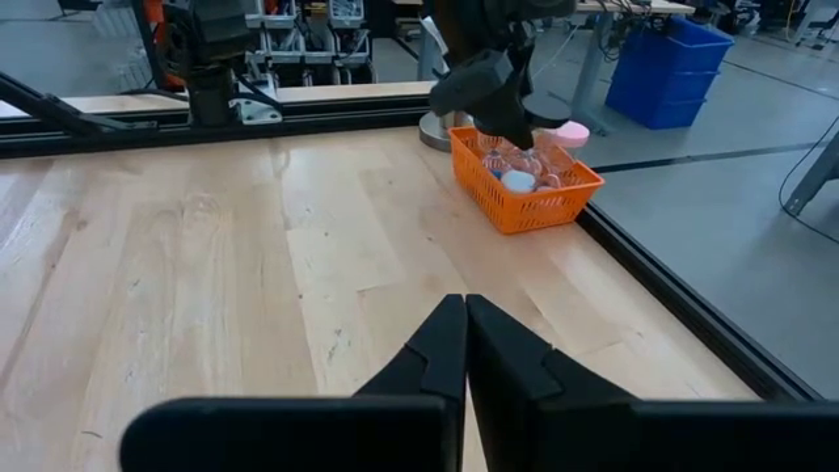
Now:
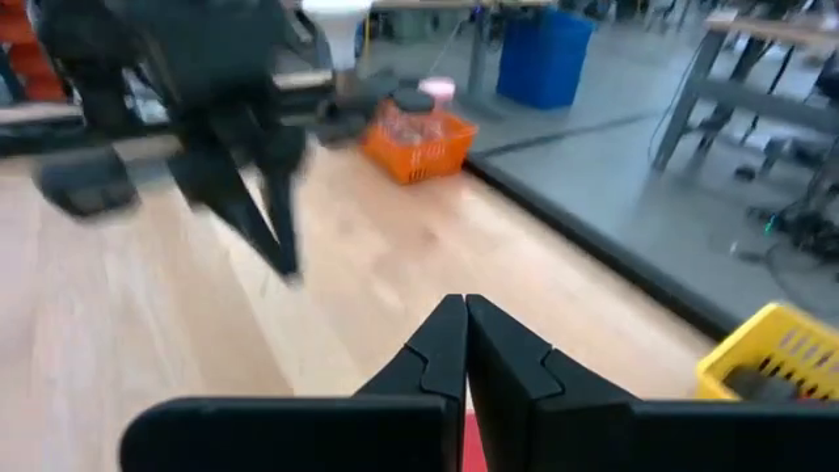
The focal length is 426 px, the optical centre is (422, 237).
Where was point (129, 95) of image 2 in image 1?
[233, 95]
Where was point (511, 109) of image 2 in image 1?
[621, 125]
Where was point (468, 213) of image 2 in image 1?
[580, 282]
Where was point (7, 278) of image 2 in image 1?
[85, 290]
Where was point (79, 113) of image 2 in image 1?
[186, 109]
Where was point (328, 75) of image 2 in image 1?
[435, 85]
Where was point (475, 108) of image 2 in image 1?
[580, 119]
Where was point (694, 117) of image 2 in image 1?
out of view
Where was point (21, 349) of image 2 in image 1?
[77, 383]
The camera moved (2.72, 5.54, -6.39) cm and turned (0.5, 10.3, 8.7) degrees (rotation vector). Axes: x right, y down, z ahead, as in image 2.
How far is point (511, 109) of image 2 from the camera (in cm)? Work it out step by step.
In image 1: (621, 125)
Lens distortion: small
Without the rotation = (621, 125) rotated by (-0.5, -10.3, -8.7) degrees = (517, 114)
Shift in x = 517 - 511 = 6 px, too small to triangulate
Depth ≈ 321.2 cm
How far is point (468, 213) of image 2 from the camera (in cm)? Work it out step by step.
In image 1: (580, 282)
Lens distortion: small
Without the rotation = (580, 282) rotated by (-0.5, -10.3, -8.7) degrees = (503, 266)
Shift in y = 266 - 213 = 53 px
Pixels from centre = 266 - 237 = 29 px
Depth = (focal length * move down - pixels from centre * move ahead) / shift = (426 * 5.54 - 29 * (-6.39)) / 53 = (2360.04 - (-185.31)) / 53 = 2545.35 / 53 = 48.0 cm
